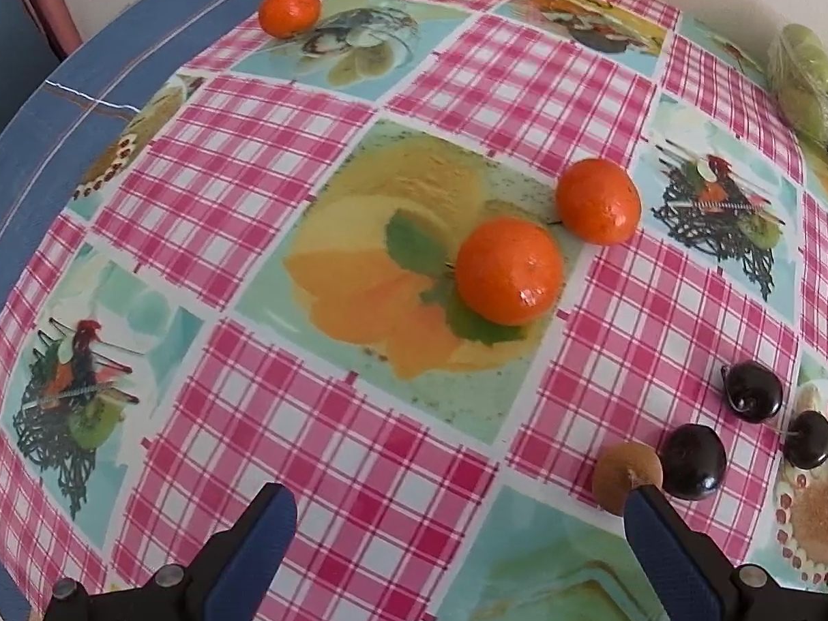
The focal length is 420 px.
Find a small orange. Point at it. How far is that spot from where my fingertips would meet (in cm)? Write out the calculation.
Where the fingertips would meet: at (457, 481), depth ~ 13.1 cm
Small orange: at (511, 262), depth ~ 13.0 cm
Forward = object depth - fingertip depth = 13.0 - 13.1 = -0.1 cm
Right of the fingertips ~ 1.7 cm
Down from the fingertips ~ -7.0 cm
Straight-line distance = sqrt(forward**2 + right**2 + down**2) = sqrt((-0.1)**2 + 1.7**2 + (-7.0)**2) = 7.2 cm
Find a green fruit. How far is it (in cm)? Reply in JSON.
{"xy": [101, 422], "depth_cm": 13.2}
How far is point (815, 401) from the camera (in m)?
0.16
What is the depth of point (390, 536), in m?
0.14
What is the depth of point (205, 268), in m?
0.15
